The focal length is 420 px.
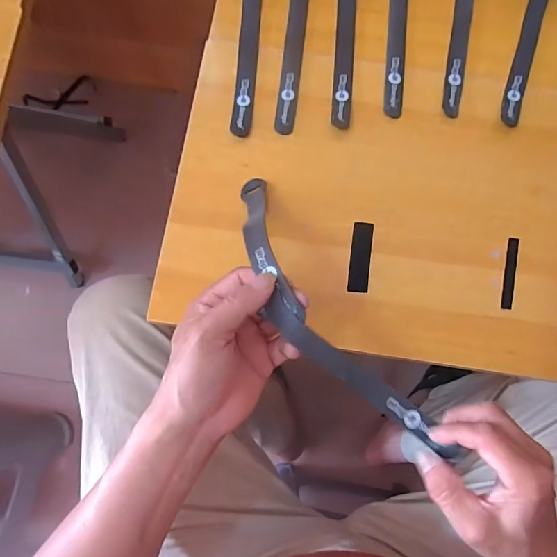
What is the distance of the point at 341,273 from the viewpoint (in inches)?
15.68

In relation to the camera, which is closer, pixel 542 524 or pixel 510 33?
pixel 542 524

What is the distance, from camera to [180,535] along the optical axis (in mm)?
370

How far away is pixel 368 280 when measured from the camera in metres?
0.396

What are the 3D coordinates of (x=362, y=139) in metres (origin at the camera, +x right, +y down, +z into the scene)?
(0.087, -0.135, 0.436)

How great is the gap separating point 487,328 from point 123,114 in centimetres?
96.0

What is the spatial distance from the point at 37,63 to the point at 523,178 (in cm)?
104.5

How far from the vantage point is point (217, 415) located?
301mm

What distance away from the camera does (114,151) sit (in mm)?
1065

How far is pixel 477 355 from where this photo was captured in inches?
14.34

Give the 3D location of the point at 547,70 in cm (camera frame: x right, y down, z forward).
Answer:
(28.0, -21.2, 43.6)

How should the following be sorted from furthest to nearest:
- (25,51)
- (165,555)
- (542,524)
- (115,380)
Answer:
1. (25,51)
2. (115,380)
3. (165,555)
4. (542,524)

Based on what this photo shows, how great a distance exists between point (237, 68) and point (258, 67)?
0.021 metres

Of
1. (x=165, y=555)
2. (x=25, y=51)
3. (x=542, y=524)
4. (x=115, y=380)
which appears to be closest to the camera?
(x=542, y=524)

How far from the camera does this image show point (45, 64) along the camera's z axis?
1.065m

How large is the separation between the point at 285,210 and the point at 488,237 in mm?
198

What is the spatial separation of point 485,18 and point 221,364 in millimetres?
452

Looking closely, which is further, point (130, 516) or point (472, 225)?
point (472, 225)

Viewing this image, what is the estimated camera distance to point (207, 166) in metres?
0.443

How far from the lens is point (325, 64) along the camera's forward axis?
464mm

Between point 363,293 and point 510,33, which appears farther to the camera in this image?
point 510,33

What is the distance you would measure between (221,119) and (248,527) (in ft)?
1.324

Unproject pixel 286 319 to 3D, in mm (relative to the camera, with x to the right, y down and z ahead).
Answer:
(7, 31, 303)
